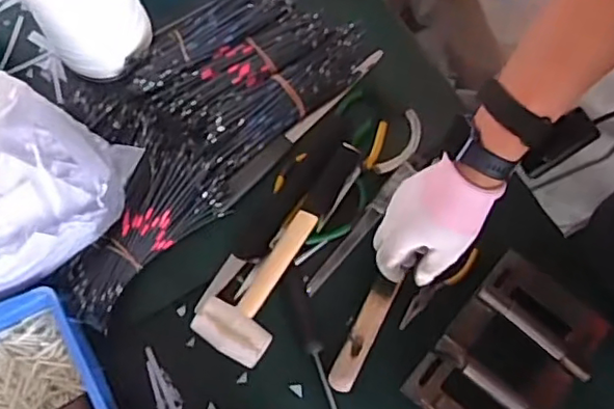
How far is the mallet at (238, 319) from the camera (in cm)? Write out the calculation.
Edge pixels: (303, 210), (219, 352)
True size ≈ 17.4 cm
Apparent size = √((303 - 219)² + (352 - 210)²) = 165 px
Focal length ≈ 630 px
Distance = focal length × true size / apparent size = 630 × 17.4 / 165 = 66.4 cm
